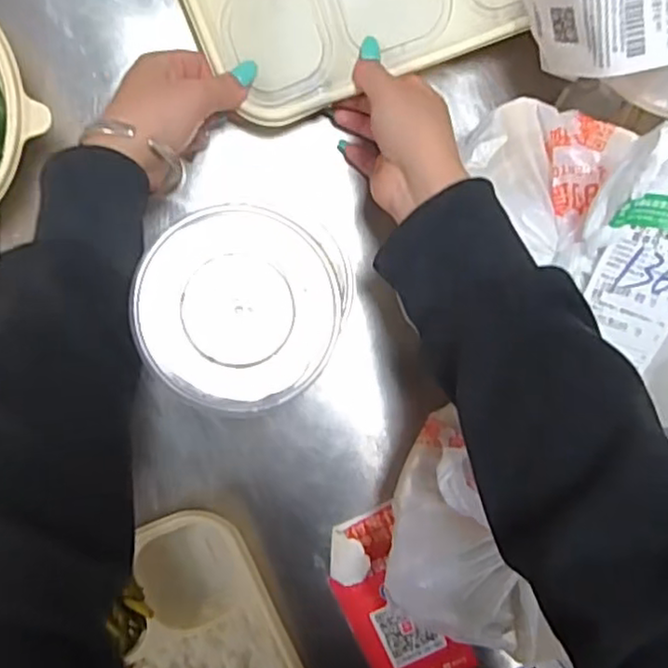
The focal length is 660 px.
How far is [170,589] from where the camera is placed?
0.470 m

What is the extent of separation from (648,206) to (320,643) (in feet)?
1.345

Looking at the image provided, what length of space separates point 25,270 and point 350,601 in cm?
34.2

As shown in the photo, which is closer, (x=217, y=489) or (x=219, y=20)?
(x=219, y=20)

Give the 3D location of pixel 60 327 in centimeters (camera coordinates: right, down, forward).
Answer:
(-13.3, -0.2, 31.9)

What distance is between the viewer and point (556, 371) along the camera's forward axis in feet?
1.026

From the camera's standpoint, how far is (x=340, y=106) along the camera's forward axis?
0.474 metres

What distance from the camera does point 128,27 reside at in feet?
1.533

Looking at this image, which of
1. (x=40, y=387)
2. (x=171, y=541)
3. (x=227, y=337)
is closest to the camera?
(x=40, y=387)

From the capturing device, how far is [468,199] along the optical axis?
37.0 cm

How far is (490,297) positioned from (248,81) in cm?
22.2

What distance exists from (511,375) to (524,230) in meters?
0.129

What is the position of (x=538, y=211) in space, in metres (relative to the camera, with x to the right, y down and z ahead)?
(0.126, -0.074, 0.416)

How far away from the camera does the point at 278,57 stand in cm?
44.3

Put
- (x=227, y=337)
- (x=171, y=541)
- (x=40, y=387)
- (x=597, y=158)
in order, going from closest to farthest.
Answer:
1. (x=40, y=387)
2. (x=227, y=337)
3. (x=597, y=158)
4. (x=171, y=541)

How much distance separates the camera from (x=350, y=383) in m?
0.507

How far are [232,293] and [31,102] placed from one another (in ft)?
0.582

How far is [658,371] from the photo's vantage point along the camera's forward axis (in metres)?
0.474

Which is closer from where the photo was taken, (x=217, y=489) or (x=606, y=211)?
(x=606, y=211)

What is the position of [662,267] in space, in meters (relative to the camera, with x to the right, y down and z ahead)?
(0.194, -0.038, 0.397)

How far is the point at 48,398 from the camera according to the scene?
303 mm

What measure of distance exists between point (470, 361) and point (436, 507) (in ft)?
0.456

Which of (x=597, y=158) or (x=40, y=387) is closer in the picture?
(x=40, y=387)
